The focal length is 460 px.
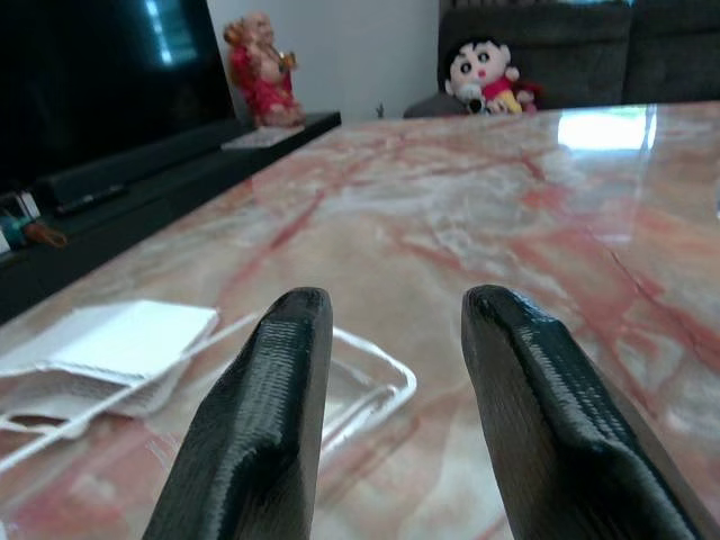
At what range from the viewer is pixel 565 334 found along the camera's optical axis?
2.88 inches

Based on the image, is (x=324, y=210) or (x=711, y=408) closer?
(x=711, y=408)

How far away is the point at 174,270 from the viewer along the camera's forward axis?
1.253 feet

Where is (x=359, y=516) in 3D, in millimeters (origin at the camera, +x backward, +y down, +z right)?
(-166, 94, -1)

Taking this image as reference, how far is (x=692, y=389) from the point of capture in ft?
0.653

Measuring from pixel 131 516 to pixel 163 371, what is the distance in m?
0.073

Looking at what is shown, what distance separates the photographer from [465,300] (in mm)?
103

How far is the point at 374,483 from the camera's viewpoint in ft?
0.583

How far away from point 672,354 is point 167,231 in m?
0.441

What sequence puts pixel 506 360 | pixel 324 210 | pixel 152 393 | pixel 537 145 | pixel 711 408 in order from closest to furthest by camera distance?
pixel 506 360, pixel 711 408, pixel 152 393, pixel 324 210, pixel 537 145

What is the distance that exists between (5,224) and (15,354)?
872mm

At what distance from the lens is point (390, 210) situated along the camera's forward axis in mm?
433

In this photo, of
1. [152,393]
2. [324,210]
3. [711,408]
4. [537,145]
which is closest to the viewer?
[711,408]

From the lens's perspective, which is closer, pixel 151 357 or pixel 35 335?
pixel 151 357

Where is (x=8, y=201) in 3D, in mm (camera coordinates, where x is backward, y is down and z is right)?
(-1097, -147, -855)

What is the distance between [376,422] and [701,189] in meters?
0.368

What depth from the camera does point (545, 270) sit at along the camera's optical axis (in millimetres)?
302

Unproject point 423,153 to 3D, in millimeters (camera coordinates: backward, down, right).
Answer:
(-603, -146, 82)

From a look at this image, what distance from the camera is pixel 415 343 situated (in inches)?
9.84

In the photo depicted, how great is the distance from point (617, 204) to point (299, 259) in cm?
27.0

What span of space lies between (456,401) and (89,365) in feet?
0.605

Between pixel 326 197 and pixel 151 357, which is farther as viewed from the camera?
pixel 326 197

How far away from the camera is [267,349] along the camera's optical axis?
69mm
